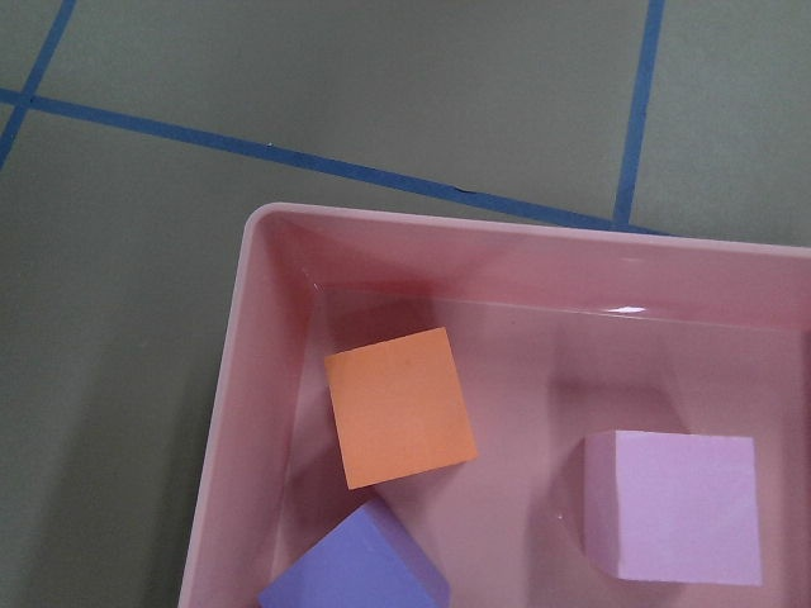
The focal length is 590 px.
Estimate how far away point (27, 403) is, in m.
0.35
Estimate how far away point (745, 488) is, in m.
0.26
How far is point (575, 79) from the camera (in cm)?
38.1
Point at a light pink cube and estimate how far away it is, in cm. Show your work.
Location: (672, 500)
Endpoints: (584, 505), (756, 509)
Apparent span = √((756 - 584)² + (509 - 505)²) = 172 px
Real span ≈ 8.1 cm
Distance = focal length · real span / apparent span = 590 · 8.1 / 172 = 27.8 cm
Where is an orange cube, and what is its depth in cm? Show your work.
Location: (398, 404)
Endpoints: (381, 342), (413, 472)
Apparent span = √((413 - 381)² + (472 - 342)²) = 134 px
Real span ≈ 6.3 cm
Distance = focal length · real span / apparent span = 590 · 6.3 / 134 = 27.7 cm
